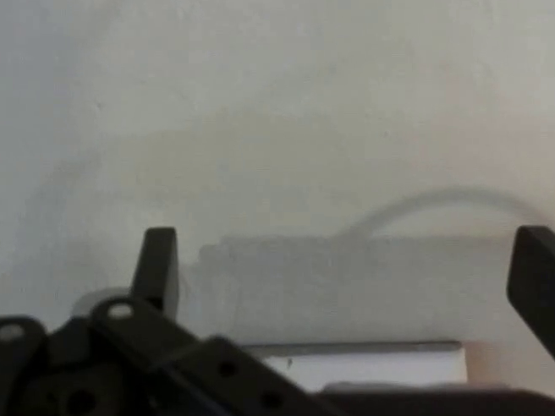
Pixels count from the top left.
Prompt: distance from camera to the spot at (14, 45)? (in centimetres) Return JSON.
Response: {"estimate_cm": 22.4}

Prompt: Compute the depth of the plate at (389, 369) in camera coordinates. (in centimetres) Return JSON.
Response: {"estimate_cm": 20.6}

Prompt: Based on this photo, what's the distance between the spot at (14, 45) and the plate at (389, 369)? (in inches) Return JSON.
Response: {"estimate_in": 6.9}

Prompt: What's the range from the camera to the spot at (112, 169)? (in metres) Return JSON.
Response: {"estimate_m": 0.220}

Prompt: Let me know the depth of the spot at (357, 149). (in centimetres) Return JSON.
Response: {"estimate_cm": 22.3}

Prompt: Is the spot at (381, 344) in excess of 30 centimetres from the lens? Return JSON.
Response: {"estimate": false}

